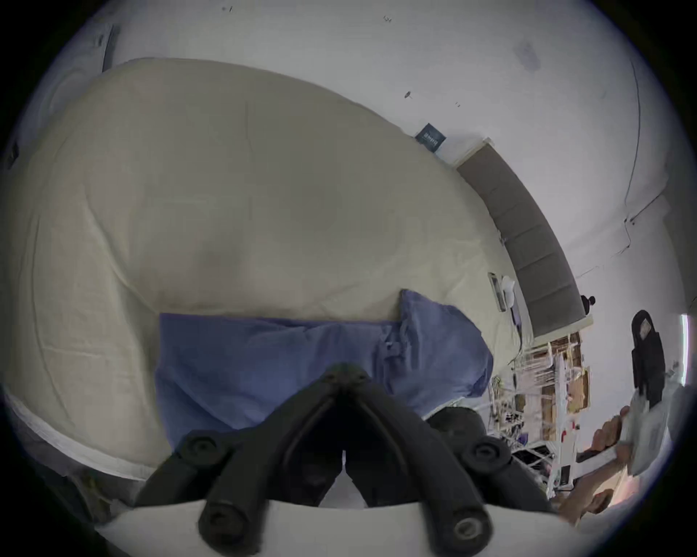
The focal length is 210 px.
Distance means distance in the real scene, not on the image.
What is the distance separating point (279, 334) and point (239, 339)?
1.49 inches

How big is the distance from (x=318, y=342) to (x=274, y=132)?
368 millimetres

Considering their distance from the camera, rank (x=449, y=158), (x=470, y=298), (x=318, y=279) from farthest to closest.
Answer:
(x=449, y=158), (x=470, y=298), (x=318, y=279)

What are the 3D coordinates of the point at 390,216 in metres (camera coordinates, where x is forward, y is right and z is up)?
(0.379, 0.080, 0.121)

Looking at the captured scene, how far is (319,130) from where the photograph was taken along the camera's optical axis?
0.388 metres

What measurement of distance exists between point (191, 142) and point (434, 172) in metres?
0.830

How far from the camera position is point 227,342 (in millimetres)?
153

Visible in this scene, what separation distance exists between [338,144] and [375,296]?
1.166 ft

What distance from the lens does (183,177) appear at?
0.592ft

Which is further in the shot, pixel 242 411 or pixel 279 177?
pixel 279 177

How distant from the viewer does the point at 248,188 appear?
23.0 centimetres

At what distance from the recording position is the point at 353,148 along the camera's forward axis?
43.0 centimetres

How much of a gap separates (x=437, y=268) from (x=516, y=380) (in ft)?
7.408

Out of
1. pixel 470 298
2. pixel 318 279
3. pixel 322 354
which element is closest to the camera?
pixel 322 354

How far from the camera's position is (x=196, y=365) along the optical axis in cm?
13.1

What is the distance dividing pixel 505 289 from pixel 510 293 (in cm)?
2.9

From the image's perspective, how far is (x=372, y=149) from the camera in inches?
19.12

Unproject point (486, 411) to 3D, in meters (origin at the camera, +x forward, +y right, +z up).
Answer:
(1.151, 1.072, -1.036)

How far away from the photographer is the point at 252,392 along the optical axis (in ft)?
0.484

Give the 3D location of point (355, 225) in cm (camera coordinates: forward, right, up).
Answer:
(31.3, 1.1, 8.5)

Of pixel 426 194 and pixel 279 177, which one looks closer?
pixel 279 177

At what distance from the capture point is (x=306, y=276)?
9.12 inches

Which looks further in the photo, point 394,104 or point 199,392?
point 394,104
